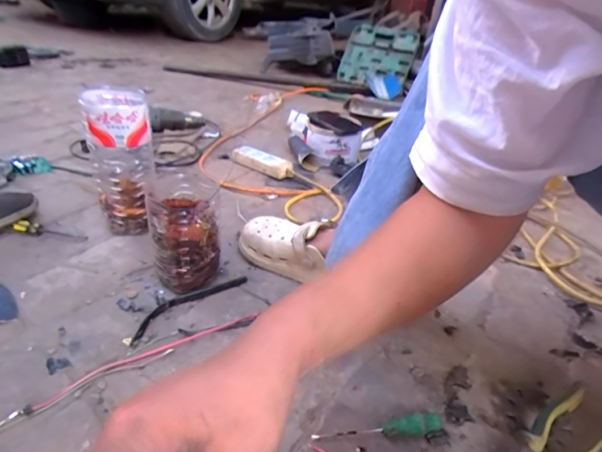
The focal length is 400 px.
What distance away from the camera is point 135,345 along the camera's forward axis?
0.515m

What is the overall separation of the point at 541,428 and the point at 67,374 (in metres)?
0.556

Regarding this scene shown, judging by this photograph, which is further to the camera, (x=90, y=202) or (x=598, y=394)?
(x=90, y=202)

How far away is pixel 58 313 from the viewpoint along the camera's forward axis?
1.800 ft

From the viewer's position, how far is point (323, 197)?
0.879 metres

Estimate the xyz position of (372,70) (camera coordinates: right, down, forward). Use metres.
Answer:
(0.301, -0.651, 1.668)

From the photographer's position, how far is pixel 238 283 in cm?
63.4

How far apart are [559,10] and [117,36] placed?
2.569m

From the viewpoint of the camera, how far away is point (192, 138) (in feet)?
3.608

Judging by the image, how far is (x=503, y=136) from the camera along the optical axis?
254 millimetres

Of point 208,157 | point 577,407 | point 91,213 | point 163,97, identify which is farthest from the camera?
point 163,97

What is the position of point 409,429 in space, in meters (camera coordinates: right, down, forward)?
(0.120, 0.224, 0.440)

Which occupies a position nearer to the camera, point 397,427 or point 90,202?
point 397,427

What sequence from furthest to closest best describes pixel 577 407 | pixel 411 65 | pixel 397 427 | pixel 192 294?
pixel 411 65 → pixel 192 294 → pixel 577 407 → pixel 397 427

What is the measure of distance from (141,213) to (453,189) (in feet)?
1.877

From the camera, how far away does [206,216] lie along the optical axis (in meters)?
0.574

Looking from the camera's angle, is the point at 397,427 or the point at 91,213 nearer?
the point at 397,427

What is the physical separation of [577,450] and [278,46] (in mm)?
1792

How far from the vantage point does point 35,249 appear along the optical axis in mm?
670

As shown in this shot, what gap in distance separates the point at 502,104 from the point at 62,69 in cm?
210.6

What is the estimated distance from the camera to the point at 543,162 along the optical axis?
0.896ft

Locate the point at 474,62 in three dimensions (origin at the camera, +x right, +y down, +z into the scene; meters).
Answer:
(0.110, -0.104, 0.253)

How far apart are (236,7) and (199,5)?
306mm
